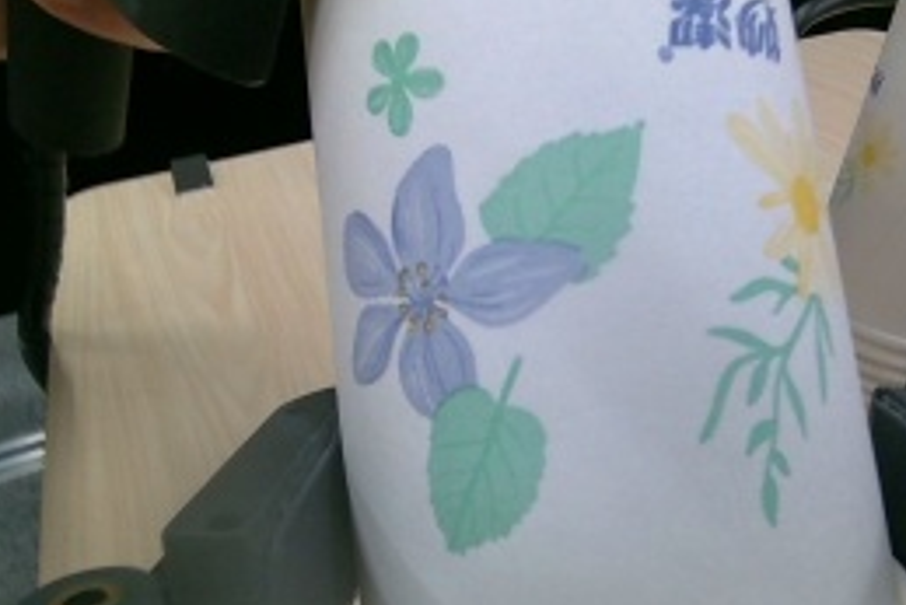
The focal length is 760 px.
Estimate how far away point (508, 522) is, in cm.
7.0
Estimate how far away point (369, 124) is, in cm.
7.3
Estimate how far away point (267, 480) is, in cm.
7.5
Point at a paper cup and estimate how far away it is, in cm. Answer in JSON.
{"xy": [599, 372], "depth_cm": 6.8}
